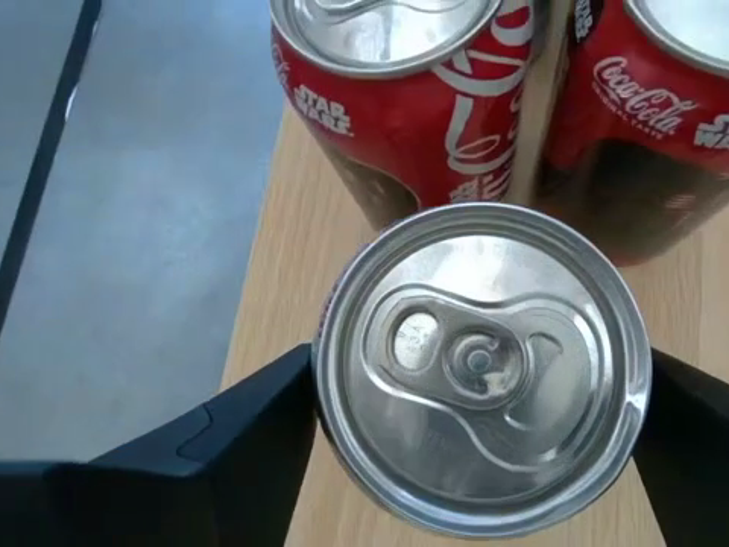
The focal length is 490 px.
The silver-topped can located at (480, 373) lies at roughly 8 centimeters from the camera.
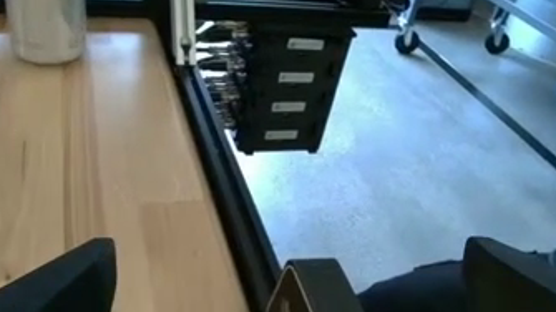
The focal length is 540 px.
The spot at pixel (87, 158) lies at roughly 37 centimeters from the camera.
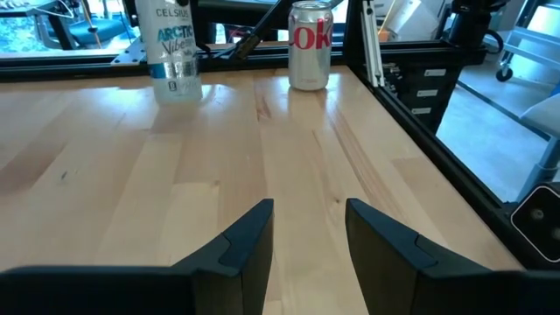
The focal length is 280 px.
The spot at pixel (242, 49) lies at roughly 51 centimeters from the camera.
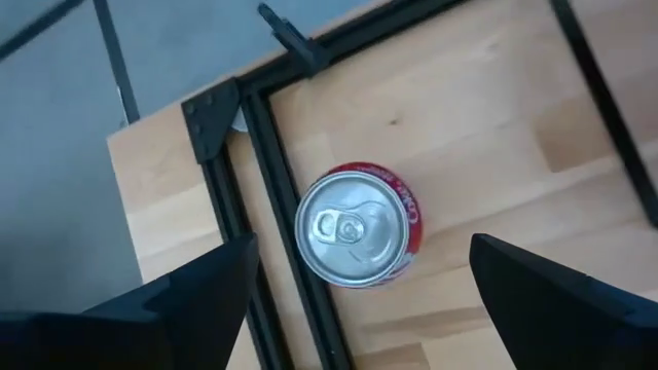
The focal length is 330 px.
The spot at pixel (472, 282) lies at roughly 26 centimeters from the camera.
